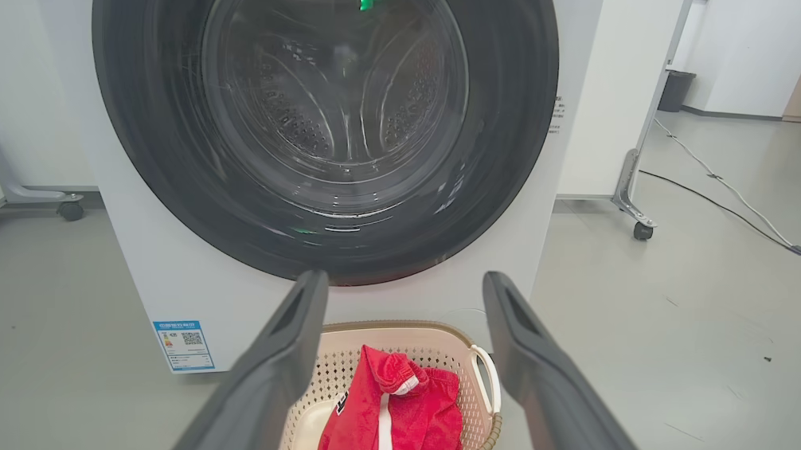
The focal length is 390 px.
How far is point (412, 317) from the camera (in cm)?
61.4
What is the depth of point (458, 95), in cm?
46.0
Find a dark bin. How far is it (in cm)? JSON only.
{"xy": [671, 107], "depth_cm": 294.9}
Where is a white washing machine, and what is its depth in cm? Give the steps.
Pixel: (321, 84)
Opposite edges: (87, 155), (563, 155)
Span in the image = 563 − 87 = 476 px
Actual span ≈ 57.2 cm
Depth = focal length × actual span / span in the image = 390 × 57.2 / 476 = 46.9 cm
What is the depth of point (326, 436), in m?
0.520
